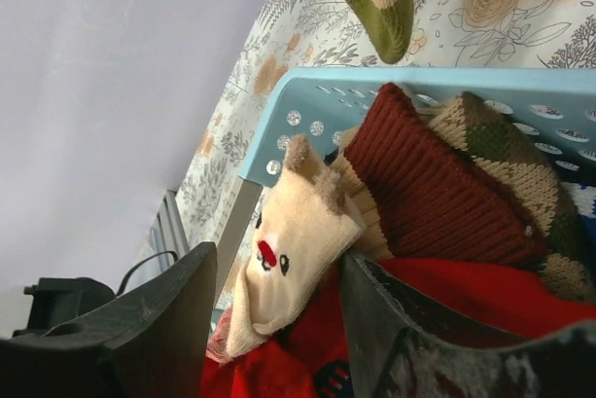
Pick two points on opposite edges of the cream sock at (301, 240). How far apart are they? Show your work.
Actual span ≈ 7.0 cm
Opposite edges: (253, 349), (334, 169)
Span in the image = √((334 - 253)² + (349 - 169)²) = 197 px
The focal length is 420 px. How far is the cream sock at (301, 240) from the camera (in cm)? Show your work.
Distance from the camera = focal length × actual span / span in the image = 420 × 7.0 / 197 = 14.9 cm
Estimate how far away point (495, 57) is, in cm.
21.8
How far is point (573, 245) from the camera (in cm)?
11.9
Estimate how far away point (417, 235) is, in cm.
13.2
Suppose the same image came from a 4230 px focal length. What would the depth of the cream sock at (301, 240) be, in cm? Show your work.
Distance from the camera = focal length × actual span / span in the image = 4230 × 7.0 / 197 = 150.3 cm
